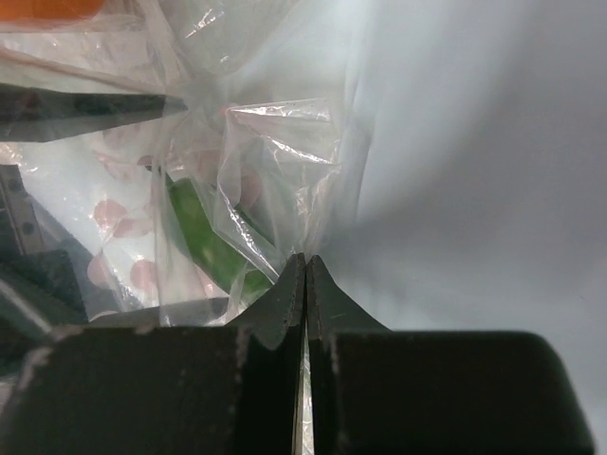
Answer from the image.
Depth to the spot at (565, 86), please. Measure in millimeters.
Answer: The spot at (565, 86) sits about 79 millimeters away.
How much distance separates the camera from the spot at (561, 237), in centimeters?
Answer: It's 9.0 centimeters away.
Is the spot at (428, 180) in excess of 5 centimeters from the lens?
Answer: yes
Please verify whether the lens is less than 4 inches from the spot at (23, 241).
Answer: no
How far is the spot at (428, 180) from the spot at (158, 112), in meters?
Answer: Roughly 0.113 meters.
